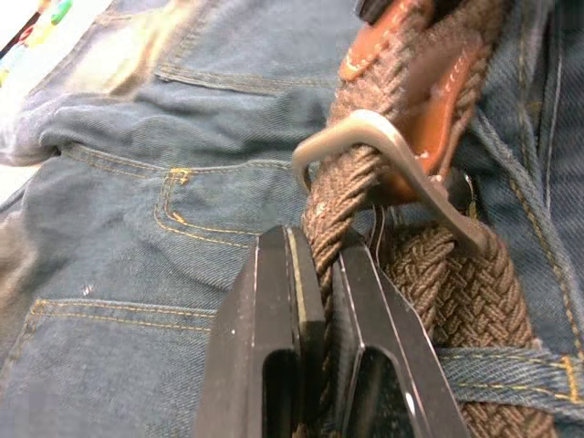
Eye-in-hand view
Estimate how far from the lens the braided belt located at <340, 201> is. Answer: 7.6 cm
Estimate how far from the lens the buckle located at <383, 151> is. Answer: 7.5 cm
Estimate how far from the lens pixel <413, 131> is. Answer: 8.8 cm
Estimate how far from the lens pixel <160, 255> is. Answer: 17.8 cm
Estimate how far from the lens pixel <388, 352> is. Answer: 5.6 cm
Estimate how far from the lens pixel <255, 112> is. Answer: 18.8 cm
